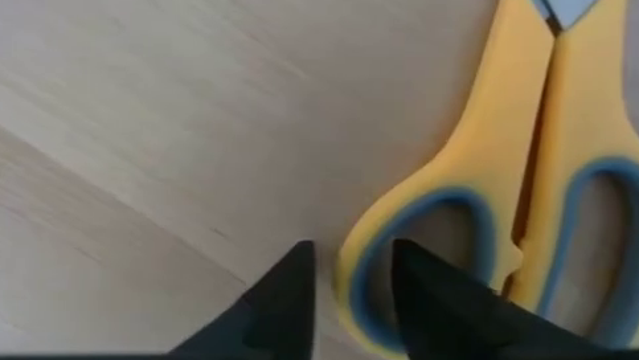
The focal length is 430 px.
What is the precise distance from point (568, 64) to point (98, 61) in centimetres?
10.1

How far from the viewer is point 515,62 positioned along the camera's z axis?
3.46 inches

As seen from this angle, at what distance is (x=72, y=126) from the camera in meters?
0.100

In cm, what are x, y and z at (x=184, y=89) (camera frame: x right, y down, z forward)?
(-3.0, -2.0, 9.7)

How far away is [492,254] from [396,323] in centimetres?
2.8

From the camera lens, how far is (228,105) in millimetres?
97

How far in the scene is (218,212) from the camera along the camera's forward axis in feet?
0.333

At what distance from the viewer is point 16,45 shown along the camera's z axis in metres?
0.098

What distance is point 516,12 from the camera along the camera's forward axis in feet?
0.285

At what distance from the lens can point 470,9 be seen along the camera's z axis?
0.090 m

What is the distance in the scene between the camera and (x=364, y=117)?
9.5 centimetres

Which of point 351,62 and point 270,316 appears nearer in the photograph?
point 270,316

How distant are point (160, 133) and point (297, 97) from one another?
0.033 metres

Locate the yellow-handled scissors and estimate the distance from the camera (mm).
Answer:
(558, 178), 91 mm

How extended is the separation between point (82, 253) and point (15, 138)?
3.2 cm

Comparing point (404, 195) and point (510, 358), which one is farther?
point (404, 195)

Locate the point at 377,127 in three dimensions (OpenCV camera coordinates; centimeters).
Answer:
(1.3, -1.2, 9.6)
